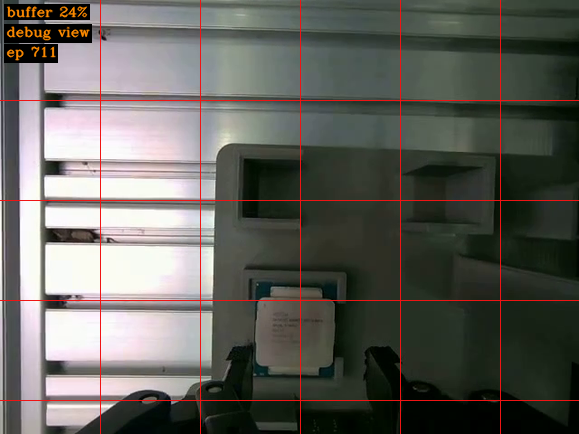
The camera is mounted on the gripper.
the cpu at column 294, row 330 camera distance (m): 0.194
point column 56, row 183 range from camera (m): 0.209
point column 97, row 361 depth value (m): 0.215
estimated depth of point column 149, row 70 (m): 0.208
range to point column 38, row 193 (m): 0.209
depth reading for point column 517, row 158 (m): 0.211
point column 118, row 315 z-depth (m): 0.212
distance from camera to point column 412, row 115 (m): 0.215
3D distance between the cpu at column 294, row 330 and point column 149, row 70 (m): 0.171
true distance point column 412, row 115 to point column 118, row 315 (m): 0.213
